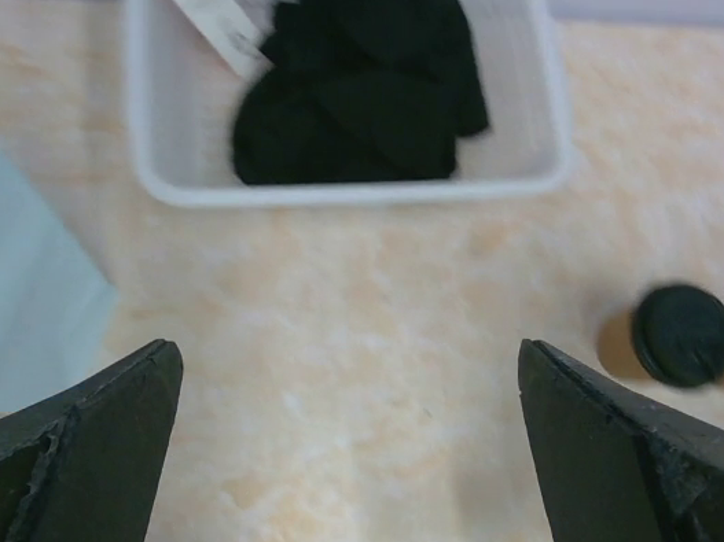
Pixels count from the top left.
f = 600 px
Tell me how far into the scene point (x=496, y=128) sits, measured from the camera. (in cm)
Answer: 56.3 centimetres
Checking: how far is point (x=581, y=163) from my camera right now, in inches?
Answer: 24.3 inches
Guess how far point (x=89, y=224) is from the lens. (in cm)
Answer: 50.8 centimetres
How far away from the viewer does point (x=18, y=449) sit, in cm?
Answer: 7.9 centimetres
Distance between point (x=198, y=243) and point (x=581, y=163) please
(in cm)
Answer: 39.3 centimetres
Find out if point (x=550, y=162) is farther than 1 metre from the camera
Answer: no
